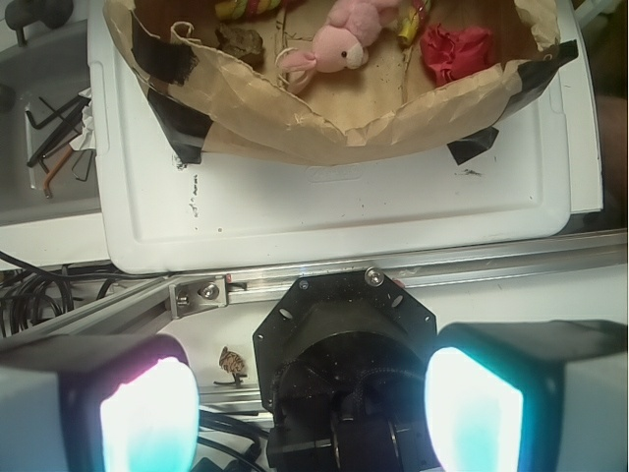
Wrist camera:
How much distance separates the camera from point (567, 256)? Roughly 28.4 cm
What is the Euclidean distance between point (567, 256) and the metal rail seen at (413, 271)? Roughly 15.1 cm
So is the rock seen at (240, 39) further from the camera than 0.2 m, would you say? Yes
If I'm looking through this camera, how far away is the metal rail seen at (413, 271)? Roughly 28.2 cm
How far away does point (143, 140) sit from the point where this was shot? Roughly 28.1 cm
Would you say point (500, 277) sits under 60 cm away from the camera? Yes
